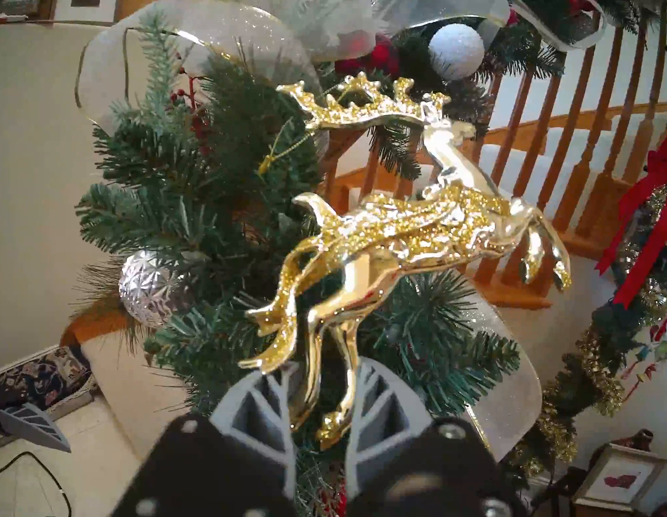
1. Which is farther from the spot the photo was taken from, the spot at (150, 214) or the ornament at (405, 234)?
A. the spot at (150, 214) B. the ornament at (405, 234)
A
2. Are the camera and the spot at (421, 2) separated by more than 200 millimeters?
A. No B. Yes
B
3. Say which is more distant from the camera: the spot at (1, 305) or the spot at (626, 260).
A. the spot at (1, 305) B. the spot at (626, 260)
A
4. What's the z-distance of the spot at (147, 159) from the camera?
A. 344 millimeters B. 203 millimeters
B
5. Let me know the depth of the spot at (136, 132).
A. 190 millimeters B. 71 millimeters C. 43 millimeters D. 116 millimeters
A
6. i need the depth for the spot at (31, 399)
A. 421 millimeters B. 668 millimeters C. 1680 millimeters D. 1059 millimeters
D
